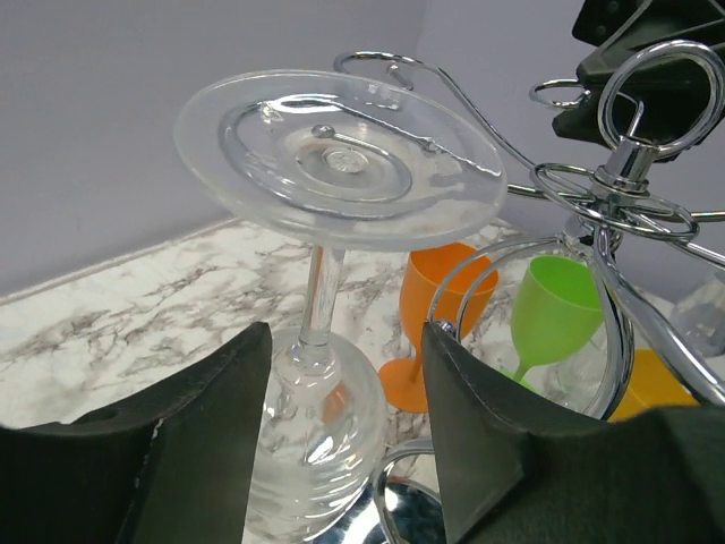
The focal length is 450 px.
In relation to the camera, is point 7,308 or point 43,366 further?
point 7,308

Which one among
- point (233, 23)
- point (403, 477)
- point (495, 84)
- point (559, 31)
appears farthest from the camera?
point (495, 84)

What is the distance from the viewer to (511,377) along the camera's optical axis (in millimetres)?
531

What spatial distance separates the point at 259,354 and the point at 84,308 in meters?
0.457

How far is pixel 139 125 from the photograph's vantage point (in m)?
0.513

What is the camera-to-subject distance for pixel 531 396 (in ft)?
0.287

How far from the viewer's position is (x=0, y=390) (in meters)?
0.396

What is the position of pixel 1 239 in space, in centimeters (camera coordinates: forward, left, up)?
(45.8, 38.1, 4.0)

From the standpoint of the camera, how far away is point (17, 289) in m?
0.497

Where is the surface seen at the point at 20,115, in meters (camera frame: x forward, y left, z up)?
(0.417, 0.328, 0.154)

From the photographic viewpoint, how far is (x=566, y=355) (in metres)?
0.423

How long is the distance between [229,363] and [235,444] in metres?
0.020

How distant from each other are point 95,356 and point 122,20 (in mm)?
339

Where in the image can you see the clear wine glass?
(340,154)

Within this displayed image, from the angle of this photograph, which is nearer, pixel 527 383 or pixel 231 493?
pixel 231 493

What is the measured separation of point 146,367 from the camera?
17.51 inches

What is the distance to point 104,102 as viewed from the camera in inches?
18.52

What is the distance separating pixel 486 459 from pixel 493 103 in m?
0.882
